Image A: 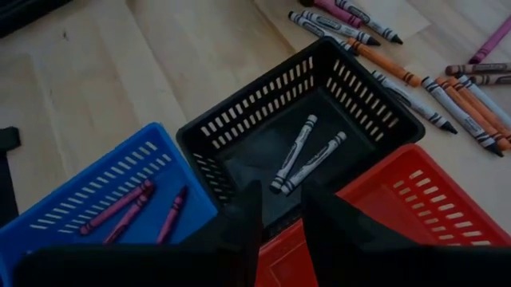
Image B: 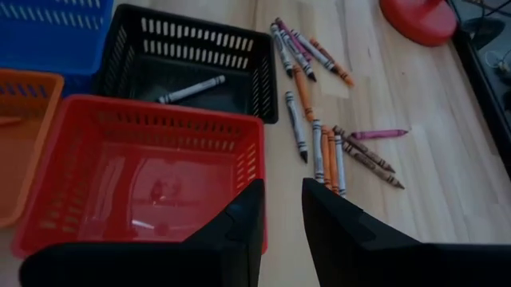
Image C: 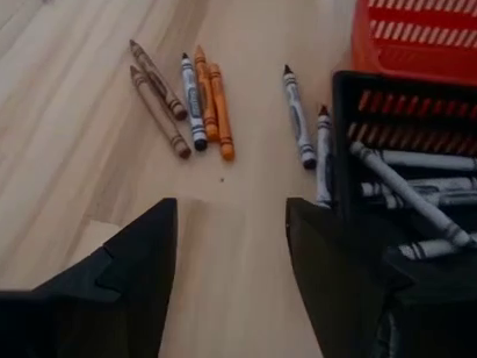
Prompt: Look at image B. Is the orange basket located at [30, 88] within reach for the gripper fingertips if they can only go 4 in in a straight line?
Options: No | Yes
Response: No

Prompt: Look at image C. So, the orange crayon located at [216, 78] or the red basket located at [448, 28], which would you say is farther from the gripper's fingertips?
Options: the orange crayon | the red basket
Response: the red basket

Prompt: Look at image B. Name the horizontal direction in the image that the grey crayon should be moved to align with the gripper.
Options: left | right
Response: left

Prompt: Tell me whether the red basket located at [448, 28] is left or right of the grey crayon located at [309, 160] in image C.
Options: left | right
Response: right

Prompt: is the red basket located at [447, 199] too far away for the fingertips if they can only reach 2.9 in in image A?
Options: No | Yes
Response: Yes

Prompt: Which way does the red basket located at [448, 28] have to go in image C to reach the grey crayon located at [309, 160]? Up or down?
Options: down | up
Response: down

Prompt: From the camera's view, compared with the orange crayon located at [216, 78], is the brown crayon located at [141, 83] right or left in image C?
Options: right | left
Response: left

